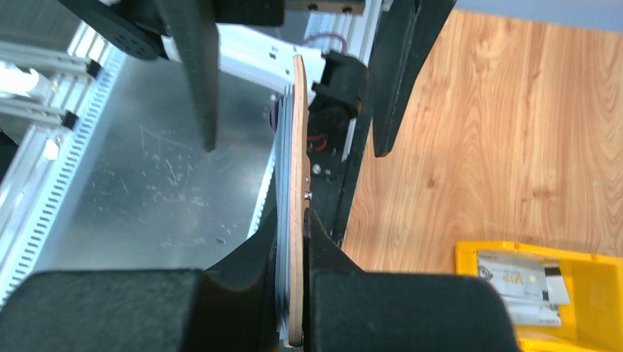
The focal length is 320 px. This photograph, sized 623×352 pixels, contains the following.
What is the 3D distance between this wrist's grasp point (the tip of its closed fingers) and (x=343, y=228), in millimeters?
357

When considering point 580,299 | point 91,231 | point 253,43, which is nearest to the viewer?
point 253,43

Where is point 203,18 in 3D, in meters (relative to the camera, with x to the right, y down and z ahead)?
(-0.044, -0.065, 0.131)

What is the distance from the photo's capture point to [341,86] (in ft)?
1.333

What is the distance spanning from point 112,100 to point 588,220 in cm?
82.5

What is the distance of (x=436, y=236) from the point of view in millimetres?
479

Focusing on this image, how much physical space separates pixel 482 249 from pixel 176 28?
44.3 cm

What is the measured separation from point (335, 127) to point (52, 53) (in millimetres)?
567

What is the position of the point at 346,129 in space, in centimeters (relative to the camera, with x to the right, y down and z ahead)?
(6.4, -7.5, 53.3)

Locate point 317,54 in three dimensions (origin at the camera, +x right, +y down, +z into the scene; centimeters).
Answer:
(1.1, -15.3, 40.3)

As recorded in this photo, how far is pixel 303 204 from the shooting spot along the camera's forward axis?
0.102 meters

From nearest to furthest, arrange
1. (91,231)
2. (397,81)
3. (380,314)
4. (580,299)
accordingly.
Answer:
1. (380,314)
2. (397,81)
3. (580,299)
4. (91,231)

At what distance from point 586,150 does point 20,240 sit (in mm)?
938

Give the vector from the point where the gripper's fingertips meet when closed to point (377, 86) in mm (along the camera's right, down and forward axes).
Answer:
(43, -67, 22)

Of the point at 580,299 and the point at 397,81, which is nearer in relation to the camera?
the point at 397,81

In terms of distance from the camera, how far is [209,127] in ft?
0.482

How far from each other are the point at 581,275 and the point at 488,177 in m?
0.173

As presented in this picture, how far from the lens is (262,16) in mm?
173

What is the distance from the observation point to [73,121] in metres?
0.574

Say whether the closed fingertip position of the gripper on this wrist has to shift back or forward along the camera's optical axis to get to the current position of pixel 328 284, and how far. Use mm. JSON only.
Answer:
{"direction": "back", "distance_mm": 116}

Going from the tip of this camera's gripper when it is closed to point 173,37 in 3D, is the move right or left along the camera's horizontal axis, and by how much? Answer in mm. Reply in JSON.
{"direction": "left", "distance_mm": 50}

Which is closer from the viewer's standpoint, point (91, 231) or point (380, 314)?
point (380, 314)

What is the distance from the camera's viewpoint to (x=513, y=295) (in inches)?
17.19

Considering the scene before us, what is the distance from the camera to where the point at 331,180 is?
516 mm

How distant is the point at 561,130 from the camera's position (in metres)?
0.508

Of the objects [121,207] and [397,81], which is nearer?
[397,81]
